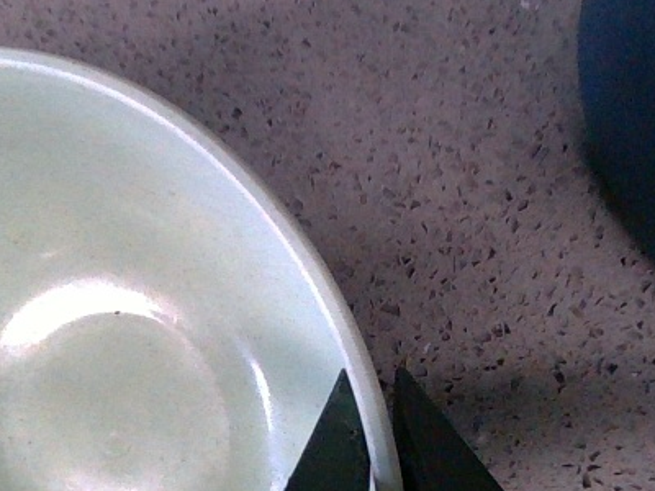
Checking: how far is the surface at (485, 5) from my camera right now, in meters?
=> 0.164 m
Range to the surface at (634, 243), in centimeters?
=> 14.7 cm
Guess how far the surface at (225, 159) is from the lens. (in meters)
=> 0.086 m
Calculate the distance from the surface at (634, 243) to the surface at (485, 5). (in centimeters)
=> 6.8 cm
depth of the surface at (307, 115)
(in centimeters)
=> 16.4 cm
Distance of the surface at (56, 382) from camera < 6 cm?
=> no
